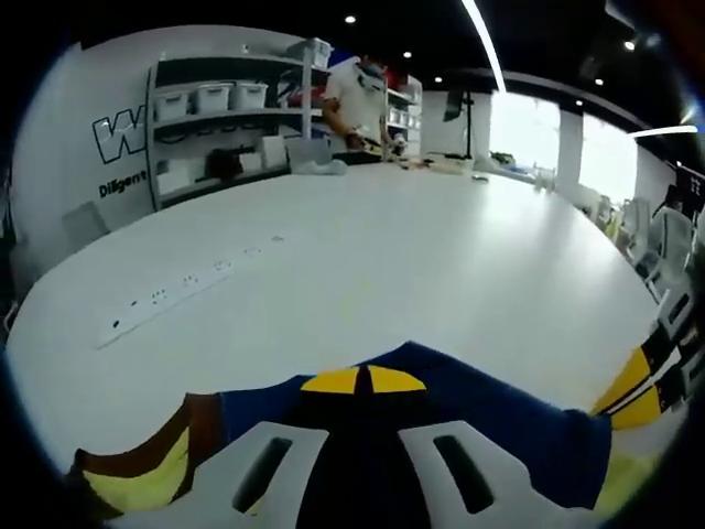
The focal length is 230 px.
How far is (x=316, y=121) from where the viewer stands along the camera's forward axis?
2677 millimetres

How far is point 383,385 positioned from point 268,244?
0.790 ft

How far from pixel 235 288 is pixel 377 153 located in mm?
1356

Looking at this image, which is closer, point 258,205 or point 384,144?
point 258,205

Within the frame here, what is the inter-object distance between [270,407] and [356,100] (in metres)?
1.50

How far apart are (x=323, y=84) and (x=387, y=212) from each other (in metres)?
3.01

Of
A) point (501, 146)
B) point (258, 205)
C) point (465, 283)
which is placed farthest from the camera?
point (501, 146)

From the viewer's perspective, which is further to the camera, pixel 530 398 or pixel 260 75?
pixel 260 75

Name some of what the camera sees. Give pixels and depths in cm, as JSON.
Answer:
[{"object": "white power strip", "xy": [187, 287], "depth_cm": 18.9}]

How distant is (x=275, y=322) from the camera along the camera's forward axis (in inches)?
6.15

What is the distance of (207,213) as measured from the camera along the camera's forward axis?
0.44m

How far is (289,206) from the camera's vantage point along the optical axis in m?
0.43

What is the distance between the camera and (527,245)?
28.2 centimetres

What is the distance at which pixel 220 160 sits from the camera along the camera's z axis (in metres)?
1.61

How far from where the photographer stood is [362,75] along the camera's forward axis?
1.10 metres

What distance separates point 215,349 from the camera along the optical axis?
0.13 m

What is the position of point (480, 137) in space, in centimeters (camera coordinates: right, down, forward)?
(280.9, -289.2, 422.6)

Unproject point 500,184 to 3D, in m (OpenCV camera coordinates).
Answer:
(0.660, -0.367, 0.890)
